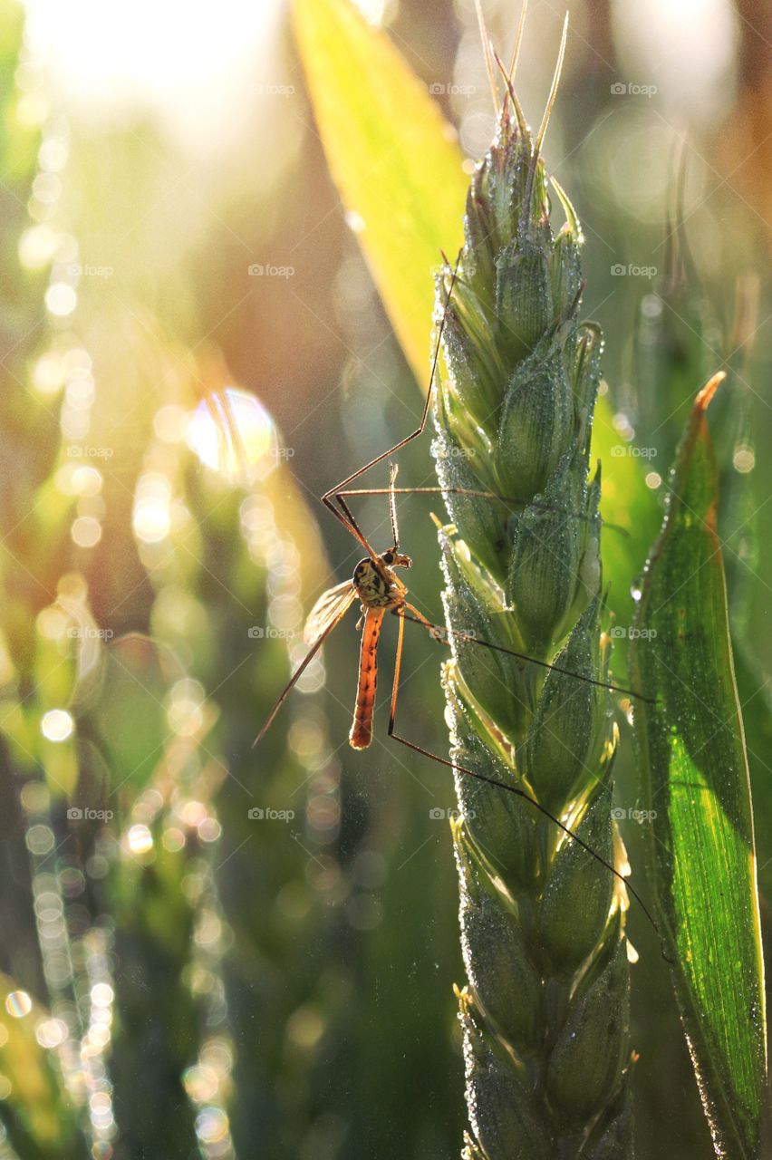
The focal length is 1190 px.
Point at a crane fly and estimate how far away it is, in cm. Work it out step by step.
Pixel: (392, 597)
Opposite edges: (350, 477), (656, 927)
Apparent size = √((656 - 350)² + (927 - 477)²) = 544 px
Physical size ≈ 4.4 cm
Depth = focal length × physical size / apparent size = 1190 × 4.4 / 544 = 9.6 cm
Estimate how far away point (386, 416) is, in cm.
10.4
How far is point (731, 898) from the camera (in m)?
0.065
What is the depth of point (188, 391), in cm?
10.2
